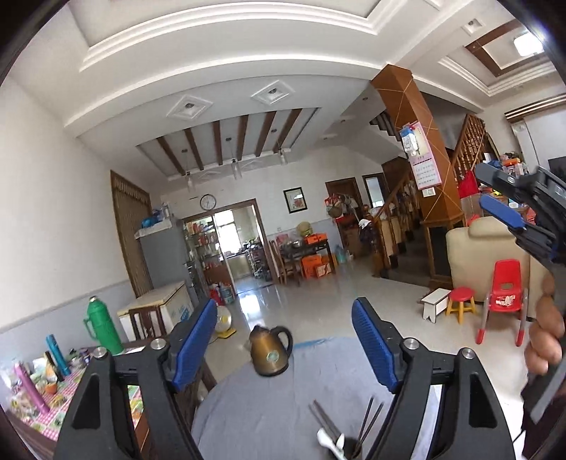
Prompt: Locate a brass kettle and estimate the distance from the camera (cm).
Response: (270,350), 82 centimeters

